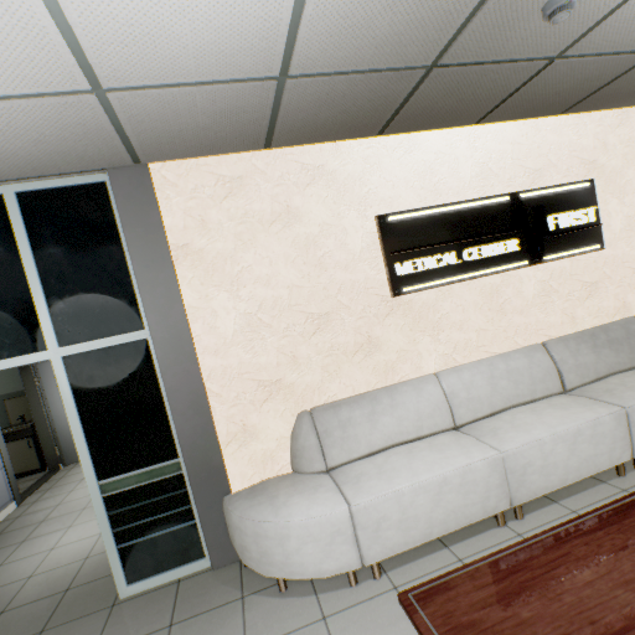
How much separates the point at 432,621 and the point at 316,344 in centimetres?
222

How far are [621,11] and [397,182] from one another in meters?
1.78

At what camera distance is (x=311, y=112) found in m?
2.93

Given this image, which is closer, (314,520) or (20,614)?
(314,520)

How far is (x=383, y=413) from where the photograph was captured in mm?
3334

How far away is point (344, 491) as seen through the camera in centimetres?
276

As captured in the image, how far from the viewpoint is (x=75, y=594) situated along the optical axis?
3330 mm

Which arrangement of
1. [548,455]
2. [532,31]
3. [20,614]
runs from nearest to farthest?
[532,31] → [548,455] → [20,614]

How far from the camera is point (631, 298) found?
4264mm

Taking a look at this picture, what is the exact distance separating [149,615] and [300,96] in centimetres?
380

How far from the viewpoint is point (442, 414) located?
3.40 metres

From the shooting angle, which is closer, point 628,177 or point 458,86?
point 458,86

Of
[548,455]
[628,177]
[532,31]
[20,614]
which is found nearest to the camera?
[532,31]

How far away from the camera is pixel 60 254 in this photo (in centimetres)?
314

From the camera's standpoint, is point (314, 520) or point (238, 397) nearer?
point (314, 520)

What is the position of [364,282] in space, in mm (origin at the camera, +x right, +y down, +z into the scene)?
(426, -307, 3589)

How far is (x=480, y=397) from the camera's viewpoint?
350cm

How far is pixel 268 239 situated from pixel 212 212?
49cm

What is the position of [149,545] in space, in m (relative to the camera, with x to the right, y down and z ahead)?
(-1.37, 1.87, 3.20)

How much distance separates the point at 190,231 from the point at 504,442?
297 centimetres

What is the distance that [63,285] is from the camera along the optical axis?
3140mm

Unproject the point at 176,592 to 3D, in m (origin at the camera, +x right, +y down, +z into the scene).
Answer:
(-1.10, 2.16, 3.03)

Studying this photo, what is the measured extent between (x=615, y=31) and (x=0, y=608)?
6513mm
